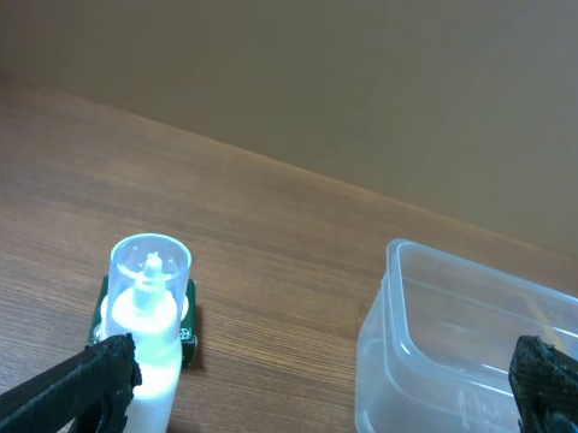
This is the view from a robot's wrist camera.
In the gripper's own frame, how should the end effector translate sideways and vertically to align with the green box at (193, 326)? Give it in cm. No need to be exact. 9 centimetres to the left, 11 centimetres down
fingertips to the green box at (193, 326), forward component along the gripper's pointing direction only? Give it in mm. About 138 millimetres
